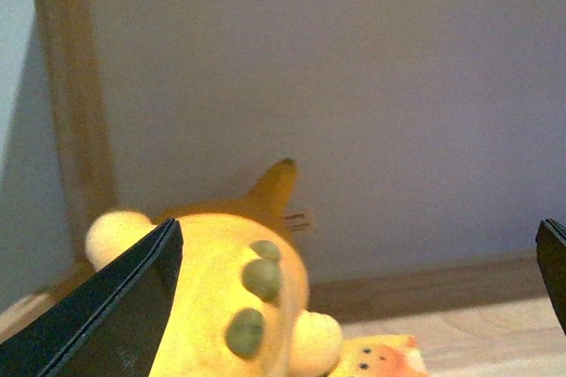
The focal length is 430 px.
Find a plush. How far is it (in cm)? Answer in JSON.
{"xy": [228, 309], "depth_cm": 21.0}
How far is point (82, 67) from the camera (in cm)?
42.7
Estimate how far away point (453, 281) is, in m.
0.46
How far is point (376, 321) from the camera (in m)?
0.40
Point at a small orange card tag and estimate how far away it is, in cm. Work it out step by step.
Position in the image: (385, 365)
Opposite edges: (333, 369), (423, 358)
Size in pixels = √((423 − 333)² + (369 − 358)²) = 91 px
Real size ≈ 7.1 cm
Depth = focal length × real size / size in pixels = 430 × 7.1 / 91 = 33.5 cm
